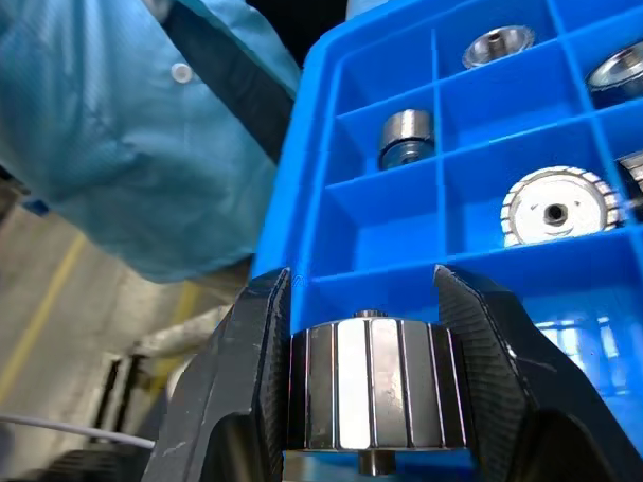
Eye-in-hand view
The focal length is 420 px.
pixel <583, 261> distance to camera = 13.4 cm
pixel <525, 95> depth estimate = 19.6 cm
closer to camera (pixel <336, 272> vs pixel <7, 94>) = Pixel <336, 272>
